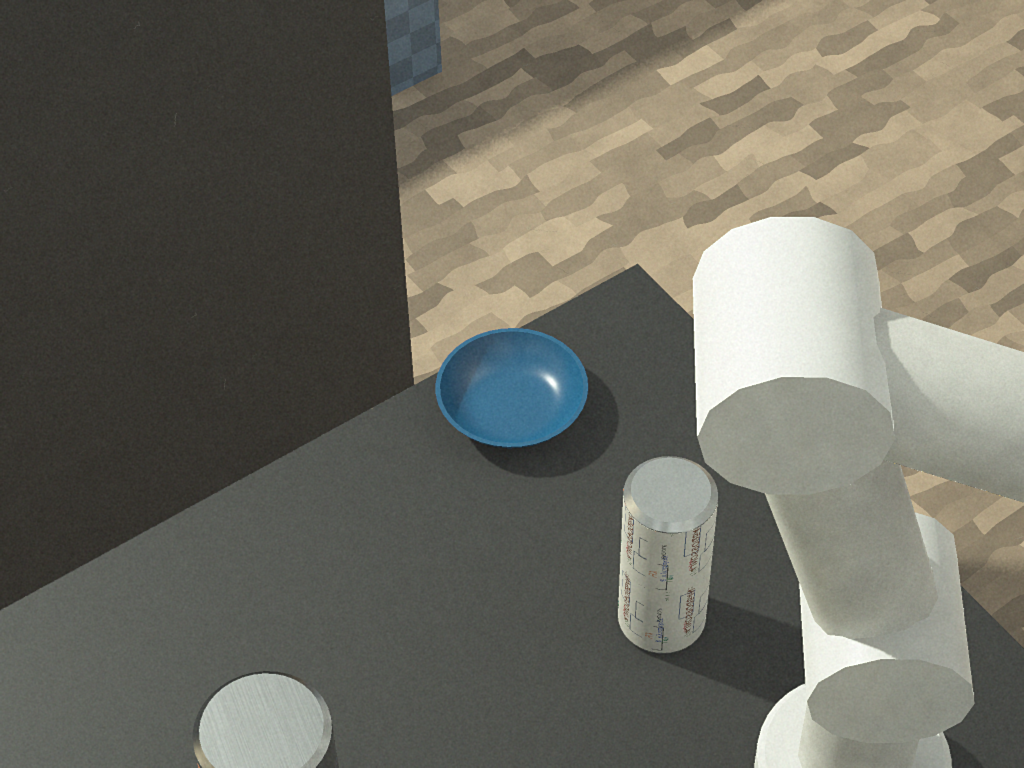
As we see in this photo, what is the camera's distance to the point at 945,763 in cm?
120.6

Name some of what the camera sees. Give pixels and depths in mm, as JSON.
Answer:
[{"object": "can", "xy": [666, 553], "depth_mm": 1208}]

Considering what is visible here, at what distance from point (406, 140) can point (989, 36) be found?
76.4 centimetres

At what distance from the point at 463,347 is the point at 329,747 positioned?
1.174ft

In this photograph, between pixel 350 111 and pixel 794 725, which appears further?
pixel 350 111

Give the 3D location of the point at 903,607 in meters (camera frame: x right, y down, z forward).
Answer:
(0.190, 0.108, 1.044)

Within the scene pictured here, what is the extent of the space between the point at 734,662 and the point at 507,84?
1535 millimetres

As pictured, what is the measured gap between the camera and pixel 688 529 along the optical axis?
119.3 centimetres

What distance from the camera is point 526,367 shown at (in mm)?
1428

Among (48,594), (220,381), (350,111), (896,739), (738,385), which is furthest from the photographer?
(220,381)

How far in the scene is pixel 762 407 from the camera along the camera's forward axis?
2.942 feet

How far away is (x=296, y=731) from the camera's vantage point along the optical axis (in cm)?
113.9

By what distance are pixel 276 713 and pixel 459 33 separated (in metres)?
1.751

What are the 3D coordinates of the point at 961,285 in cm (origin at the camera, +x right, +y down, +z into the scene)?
(52.1, -11.4, 249.5)

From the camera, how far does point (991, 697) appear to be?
1.272 metres

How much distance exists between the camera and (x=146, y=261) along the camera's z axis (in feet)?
5.629

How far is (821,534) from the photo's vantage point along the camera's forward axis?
0.991 m

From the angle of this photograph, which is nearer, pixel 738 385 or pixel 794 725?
pixel 738 385
